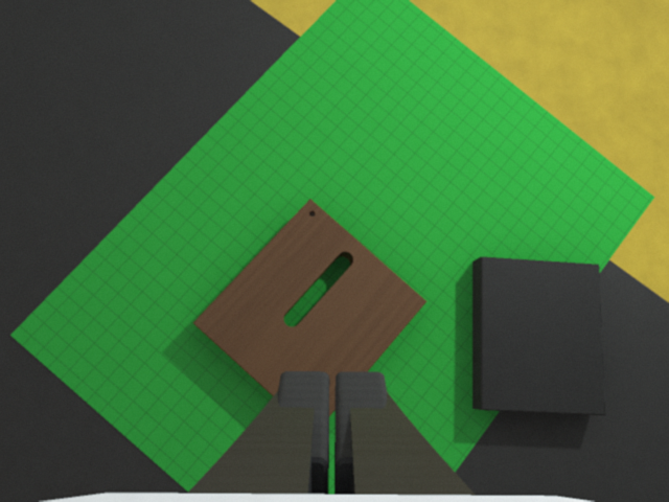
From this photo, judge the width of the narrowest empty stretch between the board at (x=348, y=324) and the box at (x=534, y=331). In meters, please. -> 0.038
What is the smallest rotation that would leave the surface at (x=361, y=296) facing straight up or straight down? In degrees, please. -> 0
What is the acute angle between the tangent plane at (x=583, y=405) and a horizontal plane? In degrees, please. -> 0
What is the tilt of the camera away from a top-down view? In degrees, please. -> 13
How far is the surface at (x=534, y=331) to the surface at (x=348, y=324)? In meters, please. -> 0.130
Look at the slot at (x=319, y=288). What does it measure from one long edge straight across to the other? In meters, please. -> 0.011
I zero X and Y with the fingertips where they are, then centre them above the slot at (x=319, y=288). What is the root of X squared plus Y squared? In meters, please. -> 0.071
